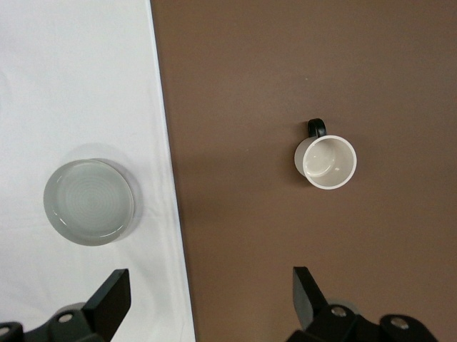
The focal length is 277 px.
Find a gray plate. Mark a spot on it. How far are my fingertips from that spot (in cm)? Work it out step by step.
Where the fingertips would meet: at (212, 272), depth ≈ 16.4 cm
Gray plate: at (89, 202), depth ≈ 57.5 cm
Forward = object depth − fingertip depth = 57.5 − 16.4 = 41.1 cm
Right of the fingertips ≈ -28.3 cm
Down from the fingertips ≈ 0.3 cm
Straight-line distance = √(forward² + right² + down²) = √(41.1² + (-28.3)² + 0.3²) = 49.9 cm
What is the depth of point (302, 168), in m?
0.499
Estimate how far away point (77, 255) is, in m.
0.602
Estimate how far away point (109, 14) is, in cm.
51.2
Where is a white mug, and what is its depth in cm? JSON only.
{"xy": [327, 162], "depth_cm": 55.8}
